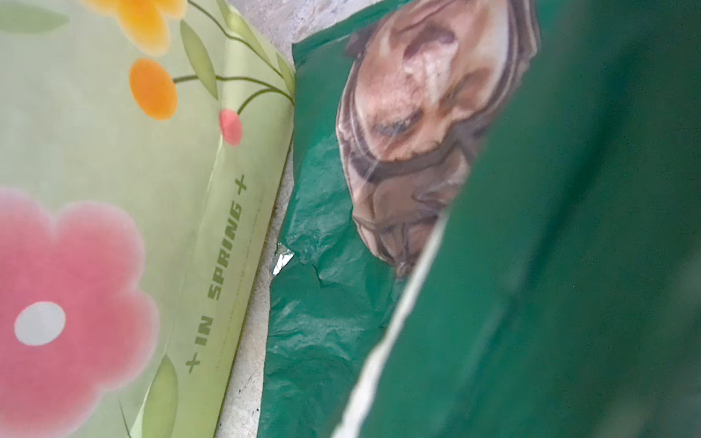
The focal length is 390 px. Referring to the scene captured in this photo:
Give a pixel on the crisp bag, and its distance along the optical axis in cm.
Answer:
[330, 335], 14.7 cm

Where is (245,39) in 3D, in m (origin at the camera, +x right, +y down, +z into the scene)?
(-0.046, -0.070, 0.173)

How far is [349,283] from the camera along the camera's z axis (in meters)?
0.148

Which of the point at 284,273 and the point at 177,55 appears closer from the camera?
the point at 177,55

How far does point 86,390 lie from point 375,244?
0.360 feet

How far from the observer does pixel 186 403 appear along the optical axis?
0.499ft

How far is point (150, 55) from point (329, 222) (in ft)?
0.268

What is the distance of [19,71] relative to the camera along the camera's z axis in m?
0.099

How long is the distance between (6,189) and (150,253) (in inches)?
1.73

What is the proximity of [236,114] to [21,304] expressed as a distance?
98mm

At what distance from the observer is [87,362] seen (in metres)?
0.116

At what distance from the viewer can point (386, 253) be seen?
5.57 inches

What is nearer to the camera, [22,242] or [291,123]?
[22,242]

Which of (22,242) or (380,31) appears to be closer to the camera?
(22,242)

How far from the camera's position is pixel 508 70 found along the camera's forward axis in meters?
0.134

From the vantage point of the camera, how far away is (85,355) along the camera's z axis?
11.5 cm

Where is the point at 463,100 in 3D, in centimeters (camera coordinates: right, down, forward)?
(3.9, -3.7, 14.4)

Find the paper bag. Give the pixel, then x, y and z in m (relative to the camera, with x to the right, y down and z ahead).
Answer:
[33,173], at (-0.086, -0.011, 0.101)

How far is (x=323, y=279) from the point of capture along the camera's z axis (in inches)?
6.04
